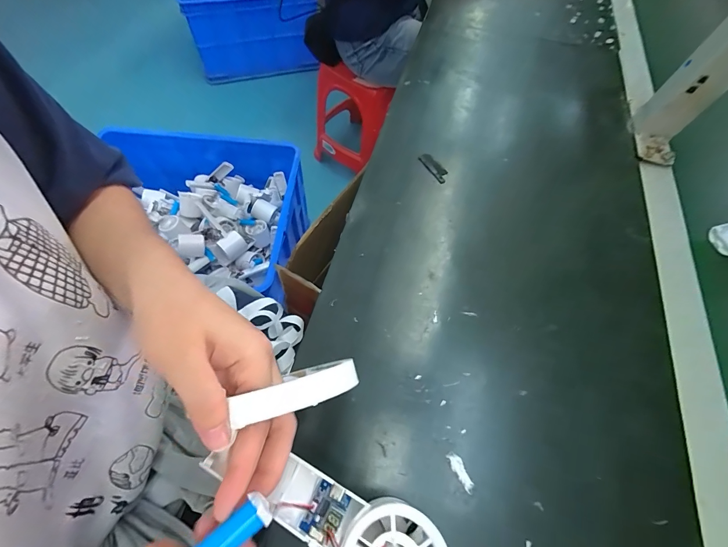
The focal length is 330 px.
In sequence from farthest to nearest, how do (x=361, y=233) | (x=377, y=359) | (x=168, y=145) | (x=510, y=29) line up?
1. (x=168, y=145)
2. (x=510, y=29)
3. (x=361, y=233)
4. (x=377, y=359)

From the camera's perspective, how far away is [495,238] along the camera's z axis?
32.8 cm

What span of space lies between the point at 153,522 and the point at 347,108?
1.520m

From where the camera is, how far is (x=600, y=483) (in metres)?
0.235

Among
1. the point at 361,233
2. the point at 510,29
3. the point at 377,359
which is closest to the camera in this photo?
the point at 377,359

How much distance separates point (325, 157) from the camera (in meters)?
1.385

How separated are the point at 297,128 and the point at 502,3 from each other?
1487 millimetres

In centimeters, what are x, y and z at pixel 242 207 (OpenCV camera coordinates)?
(-34.2, -18.5, 93.2)

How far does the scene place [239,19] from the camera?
157.0 centimetres

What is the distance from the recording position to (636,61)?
66.9 centimetres

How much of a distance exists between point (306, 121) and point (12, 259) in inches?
73.42

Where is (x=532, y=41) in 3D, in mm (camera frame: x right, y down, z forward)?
(253, -348, 497)

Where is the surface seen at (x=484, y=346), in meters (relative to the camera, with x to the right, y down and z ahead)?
(0.102, 0.062, 0.281)

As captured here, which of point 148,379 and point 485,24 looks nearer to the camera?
point 148,379

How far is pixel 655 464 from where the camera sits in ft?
0.784

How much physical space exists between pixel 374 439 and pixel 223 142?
1.030 metres

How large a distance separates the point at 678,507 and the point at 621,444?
0.146 ft

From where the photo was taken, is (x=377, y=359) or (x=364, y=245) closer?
(x=377, y=359)

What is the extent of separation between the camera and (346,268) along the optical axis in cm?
31.5

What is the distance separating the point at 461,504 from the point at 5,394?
28.0 cm

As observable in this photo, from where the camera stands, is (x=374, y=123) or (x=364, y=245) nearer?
(x=364, y=245)

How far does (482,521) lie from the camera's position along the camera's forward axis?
224 mm

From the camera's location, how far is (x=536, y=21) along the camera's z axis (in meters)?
0.549
